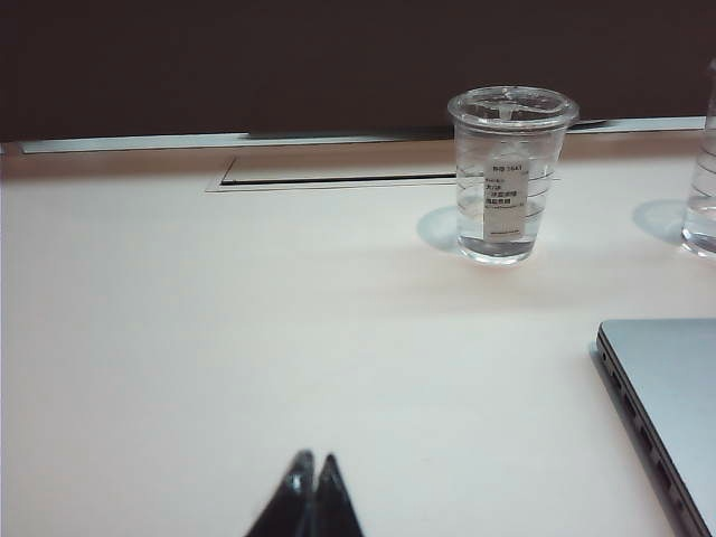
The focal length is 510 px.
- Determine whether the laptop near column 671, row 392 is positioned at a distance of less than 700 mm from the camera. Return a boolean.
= True
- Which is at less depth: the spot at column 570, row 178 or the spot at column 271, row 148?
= spot at column 570, row 178
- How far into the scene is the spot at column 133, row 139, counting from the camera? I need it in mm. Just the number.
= 733
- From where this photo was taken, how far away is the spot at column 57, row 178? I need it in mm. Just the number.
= 654
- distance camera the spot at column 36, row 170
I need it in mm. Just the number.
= 682
